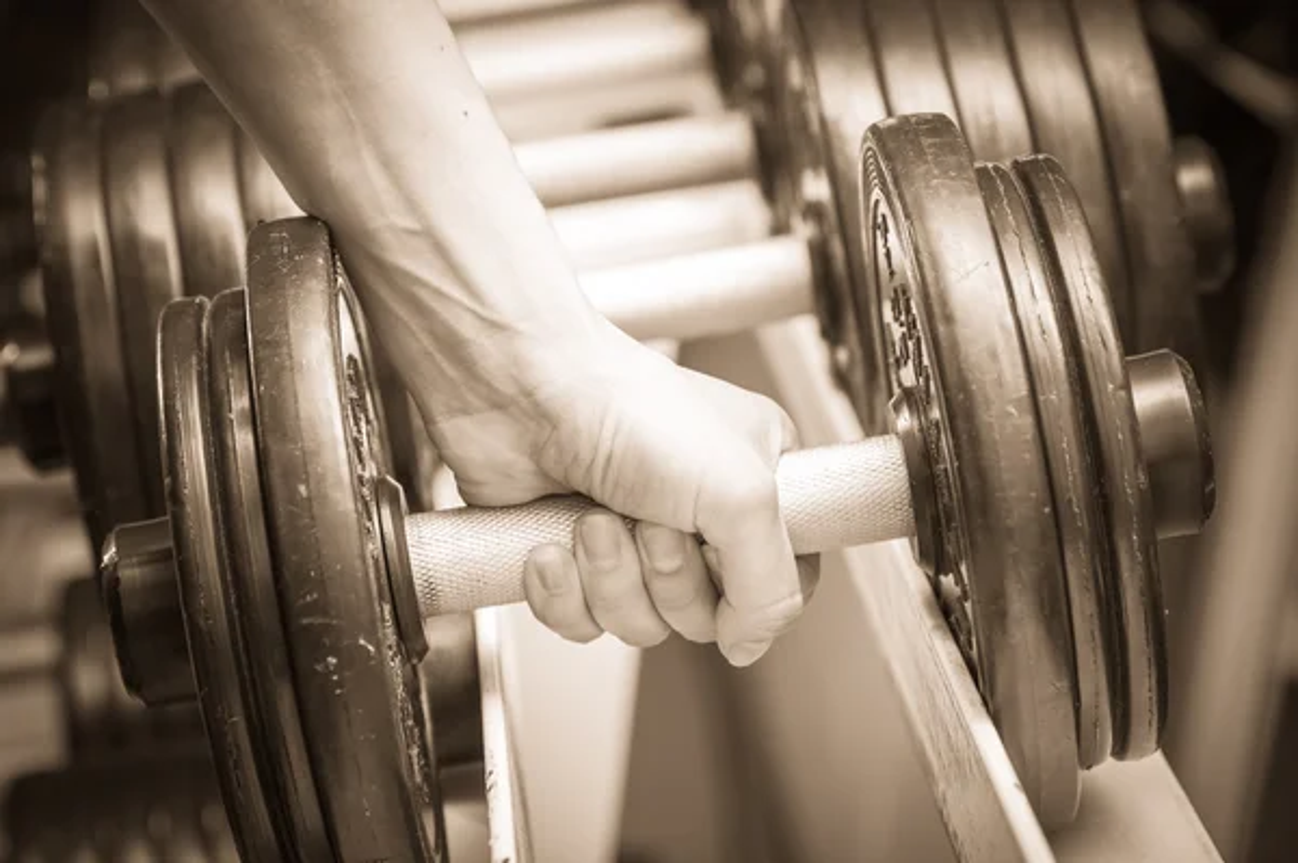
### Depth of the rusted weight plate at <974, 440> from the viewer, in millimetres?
Measured from the camera, the rusted weight plate at <974, 440> is 568 millimetres away.

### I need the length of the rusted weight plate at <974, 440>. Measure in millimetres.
Measured along its longest side, the rusted weight plate at <974, 440> is about 201 millimetres.

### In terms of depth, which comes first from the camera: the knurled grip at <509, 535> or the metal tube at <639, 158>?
Between the knurled grip at <509, 535> and the metal tube at <639, 158>, the one that comes first in depth is the knurled grip.

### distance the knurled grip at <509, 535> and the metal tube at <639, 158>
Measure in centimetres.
Measured in 3D, the distance from the knurled grip at <509, 535> to the metal tube at <639, 158> is 32.3 centimetres.

